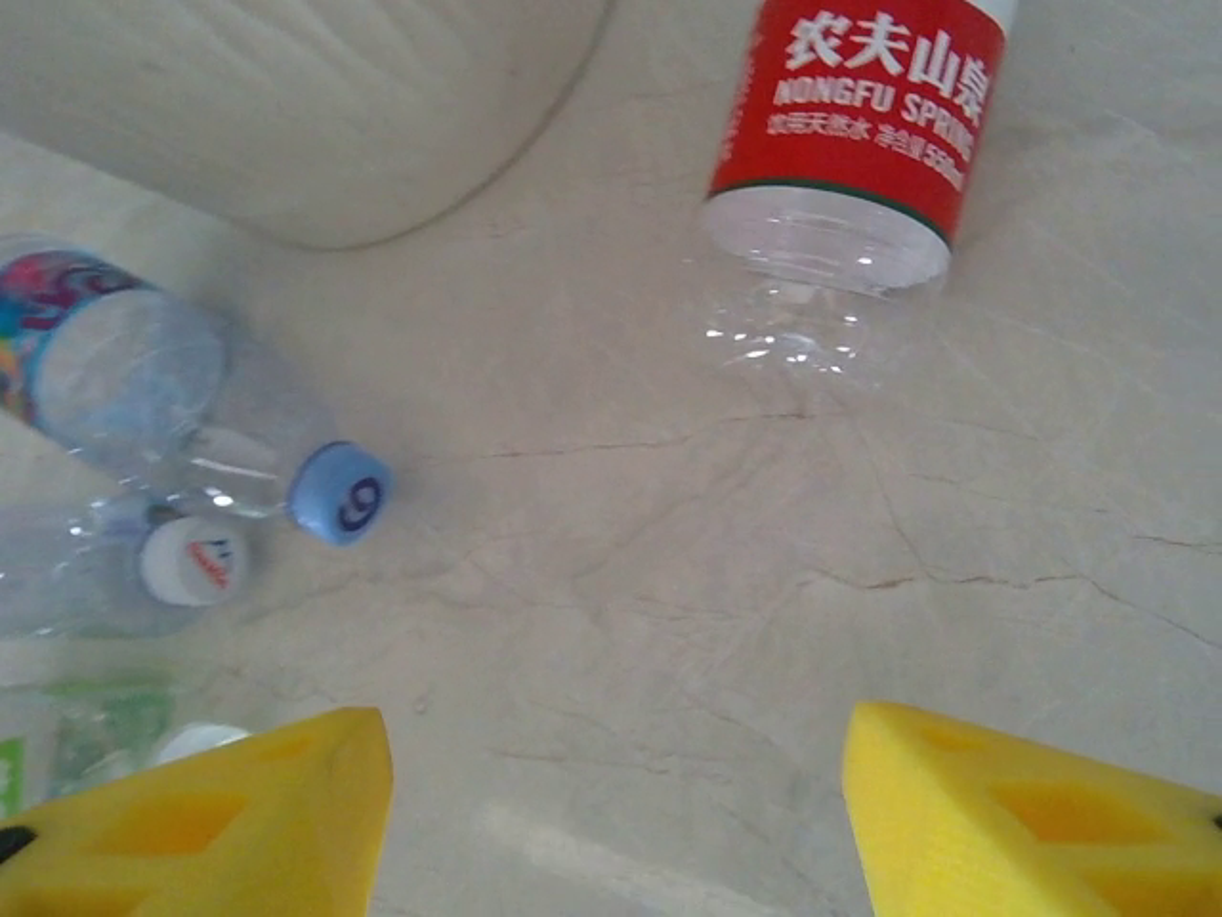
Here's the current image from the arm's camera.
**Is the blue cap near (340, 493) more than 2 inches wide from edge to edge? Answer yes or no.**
No.

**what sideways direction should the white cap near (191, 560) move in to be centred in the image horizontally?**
Right.

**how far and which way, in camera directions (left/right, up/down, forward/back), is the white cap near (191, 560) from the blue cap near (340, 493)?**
Left 2.4 inches, down 1.0 inches and forward 1.1 inches.

